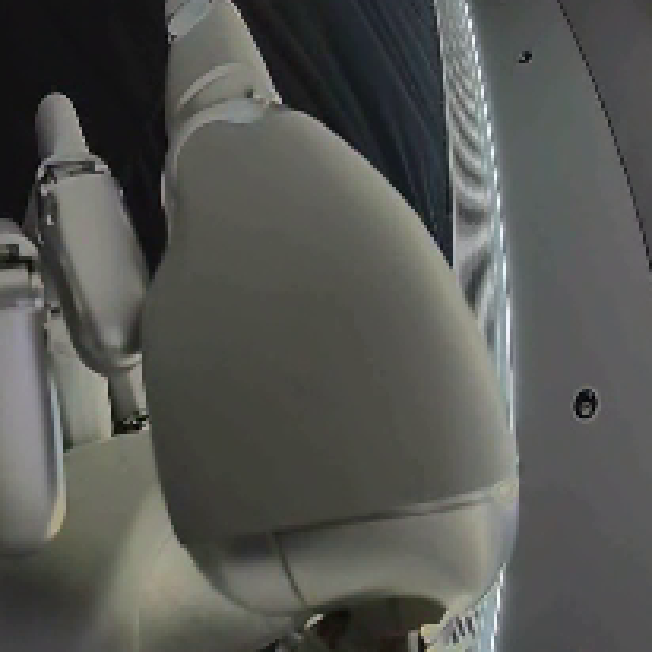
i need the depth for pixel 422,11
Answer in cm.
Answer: Approximately 225.2 centimetres.
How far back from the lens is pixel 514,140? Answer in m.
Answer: Approximately 1.857 metres.
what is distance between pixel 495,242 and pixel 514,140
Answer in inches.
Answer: Approximately 18.3 inches.
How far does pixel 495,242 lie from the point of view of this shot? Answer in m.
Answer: Approximately 1.692 metres.
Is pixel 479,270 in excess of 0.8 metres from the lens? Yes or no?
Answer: Yes.
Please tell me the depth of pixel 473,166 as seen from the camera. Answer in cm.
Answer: Approximately 190.1 centimetres.
